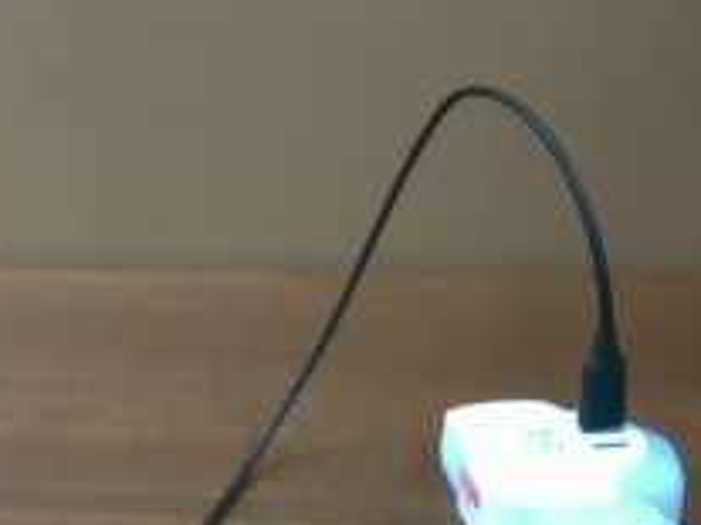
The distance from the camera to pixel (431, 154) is 63.3 centimeters.
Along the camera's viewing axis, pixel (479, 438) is 39.3 centimeters out.
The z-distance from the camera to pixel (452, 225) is 65.1 centimeters.
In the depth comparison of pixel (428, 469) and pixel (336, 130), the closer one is pixel (428, 469).
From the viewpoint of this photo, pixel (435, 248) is 65.7 centimeters away.
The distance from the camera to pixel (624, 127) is 63.3 centimeters.
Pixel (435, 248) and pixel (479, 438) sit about 27.3 centimeters from each other.
